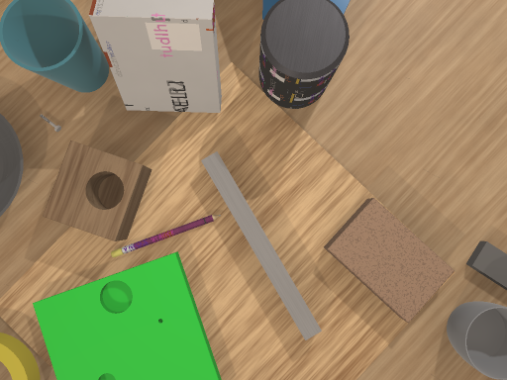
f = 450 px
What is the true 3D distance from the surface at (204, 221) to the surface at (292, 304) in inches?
5

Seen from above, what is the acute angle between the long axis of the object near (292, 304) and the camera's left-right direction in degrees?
60

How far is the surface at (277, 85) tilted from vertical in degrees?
0

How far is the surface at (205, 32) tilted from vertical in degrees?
23

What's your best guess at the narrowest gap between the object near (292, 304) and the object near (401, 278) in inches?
2

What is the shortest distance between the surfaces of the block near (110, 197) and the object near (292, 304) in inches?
2

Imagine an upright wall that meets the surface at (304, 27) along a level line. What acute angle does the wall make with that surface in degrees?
90

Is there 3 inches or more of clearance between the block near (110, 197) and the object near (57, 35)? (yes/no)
no

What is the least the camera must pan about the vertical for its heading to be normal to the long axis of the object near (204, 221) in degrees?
20

